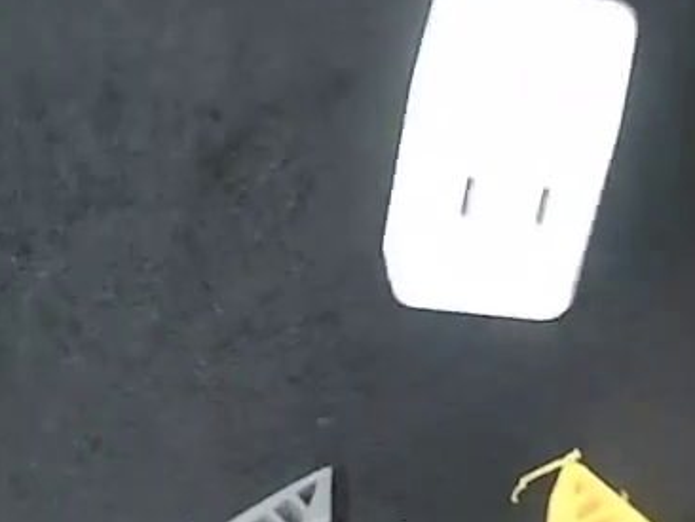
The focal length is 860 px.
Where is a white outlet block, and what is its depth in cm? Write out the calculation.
Location: (526, 57)
Edges: (407, 102), (614, 144)
Apparent size = sqrt((614 - 407)^2 + (144 - 102)^2) = 211 px
True size ≈ 3.7 cm
Distance = focal length * true size / apparent size = 860 * 3.7 / 211 = 15.1 cm
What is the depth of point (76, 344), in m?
0.159
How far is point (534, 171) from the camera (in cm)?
15.0
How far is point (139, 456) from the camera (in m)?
0.176
